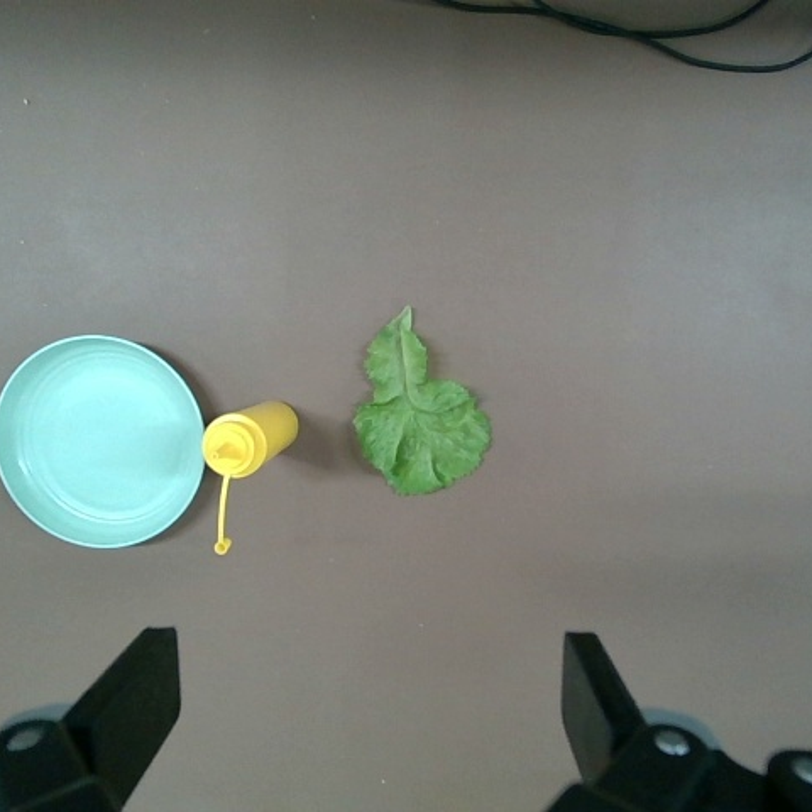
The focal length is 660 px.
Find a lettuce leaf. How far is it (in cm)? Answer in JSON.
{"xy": [422, 430], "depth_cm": 60.6}
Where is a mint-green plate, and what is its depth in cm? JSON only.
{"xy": [98, 422], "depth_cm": 61.5}
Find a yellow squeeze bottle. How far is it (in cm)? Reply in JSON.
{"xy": [241, 440], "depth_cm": 46.7}
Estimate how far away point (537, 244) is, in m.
0.59
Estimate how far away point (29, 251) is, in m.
0.61
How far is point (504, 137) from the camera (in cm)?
58.4
